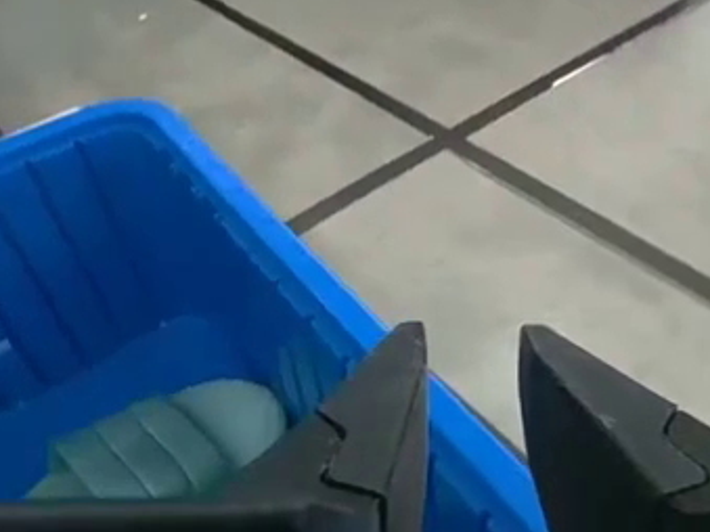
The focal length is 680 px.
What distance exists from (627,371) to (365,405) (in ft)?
5.28

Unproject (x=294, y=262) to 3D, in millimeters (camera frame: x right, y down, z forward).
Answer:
(-30, -2, 361)

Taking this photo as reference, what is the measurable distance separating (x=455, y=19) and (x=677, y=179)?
1.24 metres

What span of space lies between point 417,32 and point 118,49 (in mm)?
1229

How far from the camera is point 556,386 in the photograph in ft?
0.28

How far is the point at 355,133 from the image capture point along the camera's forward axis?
2282mm

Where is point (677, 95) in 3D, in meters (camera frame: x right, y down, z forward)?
(1.132, -0.598, 2.275)

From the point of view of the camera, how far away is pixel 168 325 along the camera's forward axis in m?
0.59

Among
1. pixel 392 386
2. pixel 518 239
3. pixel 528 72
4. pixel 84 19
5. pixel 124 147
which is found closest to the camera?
pixel 392 386

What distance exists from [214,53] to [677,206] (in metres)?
1.85

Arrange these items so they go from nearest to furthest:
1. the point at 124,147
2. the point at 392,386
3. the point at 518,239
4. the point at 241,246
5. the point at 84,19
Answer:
the point at 392,386 < the point at 241,246 < the point at 124,147 < the point at 518,239 < the point at 84,19

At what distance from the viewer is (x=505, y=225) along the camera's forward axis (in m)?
1.92

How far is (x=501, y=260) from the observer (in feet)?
5.98

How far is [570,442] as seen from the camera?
8.2cm

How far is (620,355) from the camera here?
5.166ft

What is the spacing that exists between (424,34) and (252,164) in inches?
38.92

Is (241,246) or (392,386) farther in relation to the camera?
(241,246)

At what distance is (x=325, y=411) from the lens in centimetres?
7.6

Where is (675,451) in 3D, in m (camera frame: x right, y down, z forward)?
(0.031, 0.018, 0.064)

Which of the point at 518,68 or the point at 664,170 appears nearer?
the point at 664,170

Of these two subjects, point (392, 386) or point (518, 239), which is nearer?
point (392, 386)

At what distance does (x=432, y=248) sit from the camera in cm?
188.0

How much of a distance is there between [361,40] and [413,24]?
0.24 metres
